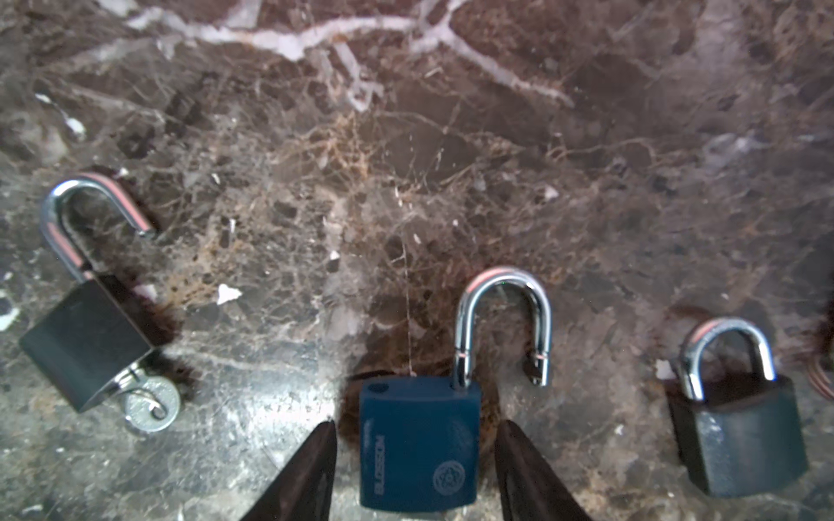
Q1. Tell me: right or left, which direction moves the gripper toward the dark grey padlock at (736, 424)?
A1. right

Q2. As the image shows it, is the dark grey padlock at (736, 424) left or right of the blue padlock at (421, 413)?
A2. right

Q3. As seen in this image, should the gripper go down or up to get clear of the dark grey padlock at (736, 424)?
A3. down

